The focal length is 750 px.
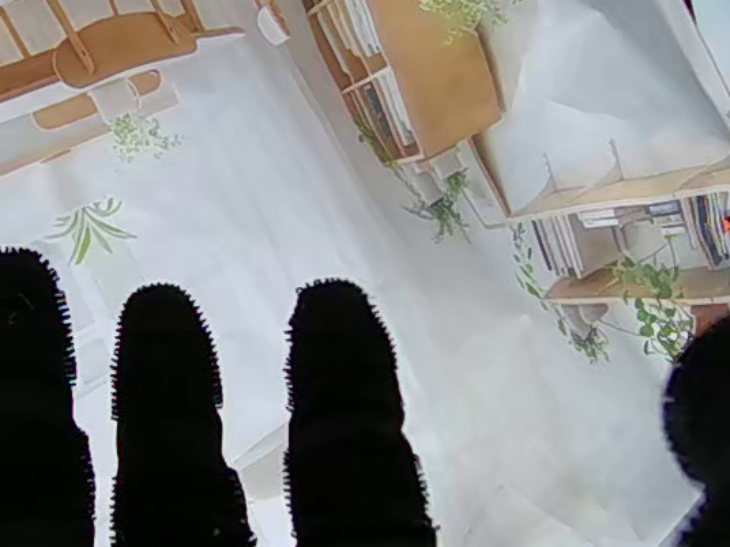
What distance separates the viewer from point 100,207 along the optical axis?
695 mm

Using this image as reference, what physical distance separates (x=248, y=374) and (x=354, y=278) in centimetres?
18.3

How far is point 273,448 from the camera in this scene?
0.793 metres

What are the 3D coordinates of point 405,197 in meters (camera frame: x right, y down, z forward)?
(0.047, -0.101, 1.027)

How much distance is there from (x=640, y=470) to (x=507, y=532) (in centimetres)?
31.5

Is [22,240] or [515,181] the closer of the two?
[22,240]

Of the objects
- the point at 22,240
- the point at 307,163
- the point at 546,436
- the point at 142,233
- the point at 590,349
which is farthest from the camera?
the point at 590,349

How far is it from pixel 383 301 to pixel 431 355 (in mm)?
110

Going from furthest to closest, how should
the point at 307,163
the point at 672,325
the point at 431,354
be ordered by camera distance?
the point at 672,325 > the point at 431,354 > the point at 307,163

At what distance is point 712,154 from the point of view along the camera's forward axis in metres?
1.346

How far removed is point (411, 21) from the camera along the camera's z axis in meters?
1.094

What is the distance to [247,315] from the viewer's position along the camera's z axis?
790 millimetres

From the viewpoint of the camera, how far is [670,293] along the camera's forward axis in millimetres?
1364

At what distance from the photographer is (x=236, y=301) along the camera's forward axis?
2.564ft

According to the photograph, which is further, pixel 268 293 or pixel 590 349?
pixel 590 349

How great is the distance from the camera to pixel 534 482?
1.097 m

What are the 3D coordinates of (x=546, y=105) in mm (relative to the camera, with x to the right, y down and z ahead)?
(266, -258, 1228)

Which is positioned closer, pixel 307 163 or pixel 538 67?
pixel 307 163

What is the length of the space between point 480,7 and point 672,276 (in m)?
0.554

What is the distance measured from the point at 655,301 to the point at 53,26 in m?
1.048

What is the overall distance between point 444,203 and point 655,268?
1.482 ft

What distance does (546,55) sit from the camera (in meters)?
1.221

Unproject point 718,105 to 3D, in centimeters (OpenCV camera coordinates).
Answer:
(55.3, -27.3, 135.5)
